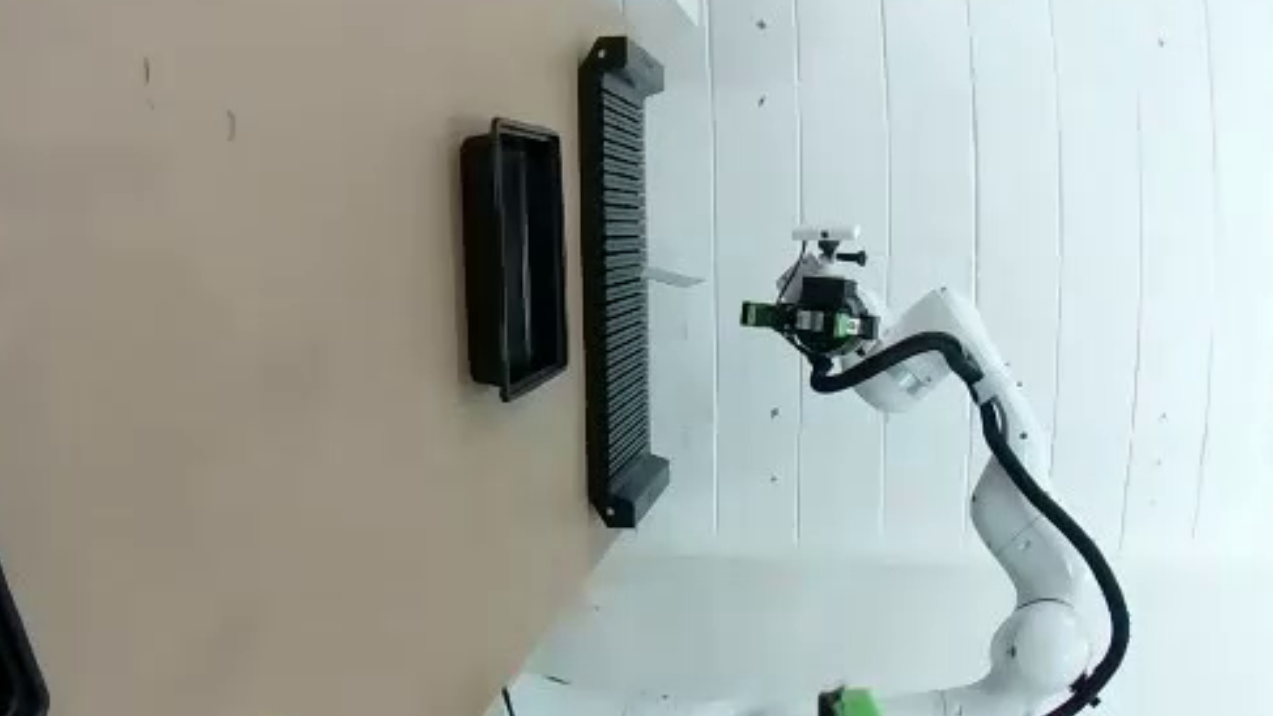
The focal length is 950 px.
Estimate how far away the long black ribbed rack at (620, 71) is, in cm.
91.7
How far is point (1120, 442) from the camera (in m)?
1.910
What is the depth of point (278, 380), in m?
0.415
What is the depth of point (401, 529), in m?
0.543
